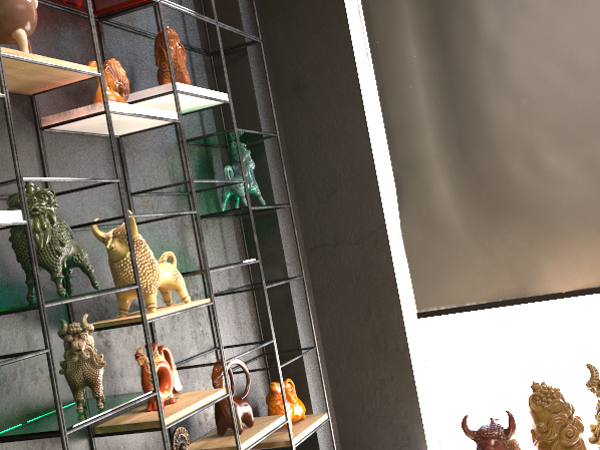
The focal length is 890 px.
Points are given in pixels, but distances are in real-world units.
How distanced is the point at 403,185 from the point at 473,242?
1.40ft

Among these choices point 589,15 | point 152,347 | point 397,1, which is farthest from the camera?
point 397,1

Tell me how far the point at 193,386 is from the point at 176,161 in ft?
3.08

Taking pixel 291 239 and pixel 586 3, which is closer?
pixel 586 3

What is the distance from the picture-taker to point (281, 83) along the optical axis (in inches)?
177

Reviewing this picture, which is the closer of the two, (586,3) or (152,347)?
(152,347)

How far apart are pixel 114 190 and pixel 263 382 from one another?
1375mm

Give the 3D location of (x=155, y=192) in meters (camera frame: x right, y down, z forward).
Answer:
(-0.57, -0.13, 3.50)

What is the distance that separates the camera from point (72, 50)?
3.13 meters

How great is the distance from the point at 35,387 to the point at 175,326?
911 millimetres

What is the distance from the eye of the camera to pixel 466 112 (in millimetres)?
4181

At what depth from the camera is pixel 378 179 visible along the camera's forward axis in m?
4.36

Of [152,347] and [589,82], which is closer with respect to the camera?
[152,347]

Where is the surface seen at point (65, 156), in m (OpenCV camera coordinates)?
(-0.79, -0.23, 2.98)

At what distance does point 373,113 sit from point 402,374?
131 cm

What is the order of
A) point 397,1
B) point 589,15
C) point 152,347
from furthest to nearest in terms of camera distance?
point 397,1
point 589,15
point 152,347

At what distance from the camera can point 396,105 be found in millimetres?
4307

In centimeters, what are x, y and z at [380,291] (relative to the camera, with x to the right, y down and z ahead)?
(39, 32, 437)

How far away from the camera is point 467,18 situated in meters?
4.15

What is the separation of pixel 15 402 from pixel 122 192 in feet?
2.31

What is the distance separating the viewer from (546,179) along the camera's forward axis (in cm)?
407

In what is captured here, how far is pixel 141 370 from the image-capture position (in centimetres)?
295

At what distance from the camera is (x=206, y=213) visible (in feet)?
12.8
